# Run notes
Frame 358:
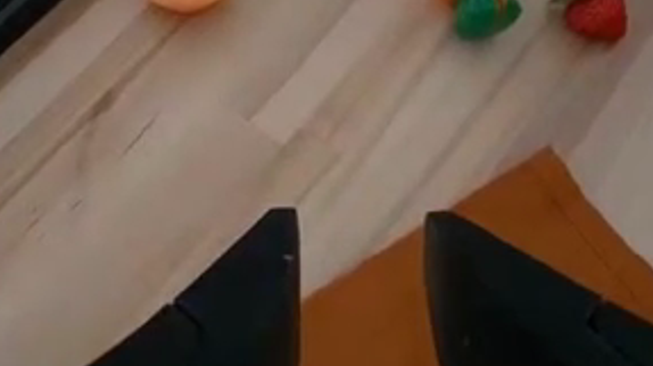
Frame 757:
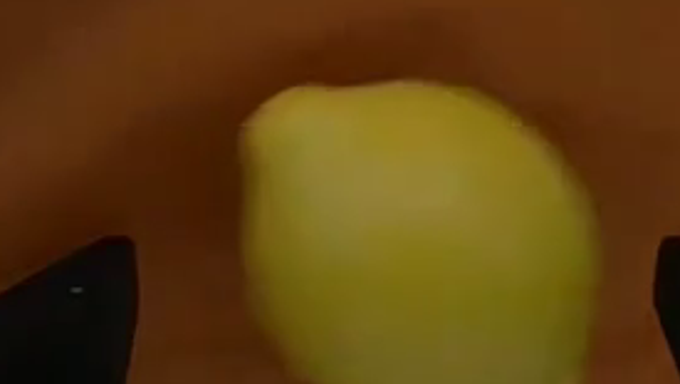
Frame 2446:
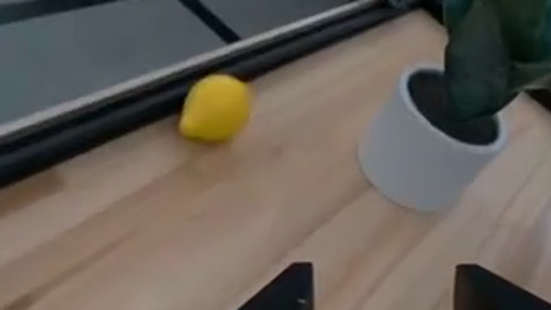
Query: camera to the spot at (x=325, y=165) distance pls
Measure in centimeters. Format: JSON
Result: {"answer_cm": 44.8}
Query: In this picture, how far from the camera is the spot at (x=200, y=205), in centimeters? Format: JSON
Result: {"answer_cm": 37.9}
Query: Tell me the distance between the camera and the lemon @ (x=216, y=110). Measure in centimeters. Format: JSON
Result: {"answer_cm": 40.1}
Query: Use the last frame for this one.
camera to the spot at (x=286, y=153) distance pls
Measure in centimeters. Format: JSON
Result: {"answer_cm": 44.1}
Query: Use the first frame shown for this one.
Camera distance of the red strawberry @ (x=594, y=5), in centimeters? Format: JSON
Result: {"answer_cm": 39.1}
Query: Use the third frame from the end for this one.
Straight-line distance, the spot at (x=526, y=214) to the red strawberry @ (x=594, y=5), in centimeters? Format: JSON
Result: {"answer_cm": 12.2}
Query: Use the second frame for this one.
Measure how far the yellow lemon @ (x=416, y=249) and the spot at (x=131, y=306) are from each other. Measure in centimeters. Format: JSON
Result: {"answer_cm": 3.8}
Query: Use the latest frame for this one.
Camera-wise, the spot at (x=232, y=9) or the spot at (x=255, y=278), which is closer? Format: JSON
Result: {"answer": "spot at (x=255, y=278)"}
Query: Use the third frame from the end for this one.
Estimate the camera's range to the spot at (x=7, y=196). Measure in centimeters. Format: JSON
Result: {"answer_cm": 35.9}
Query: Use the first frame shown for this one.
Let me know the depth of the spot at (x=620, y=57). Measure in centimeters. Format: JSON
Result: {"answer_cm": 40.6}
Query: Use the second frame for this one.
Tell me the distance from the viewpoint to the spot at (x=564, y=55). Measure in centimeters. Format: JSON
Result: {"answer_cm": 12.5}
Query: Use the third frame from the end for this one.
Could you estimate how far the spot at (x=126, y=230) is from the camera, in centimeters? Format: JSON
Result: {"answer_cm": 35.5}
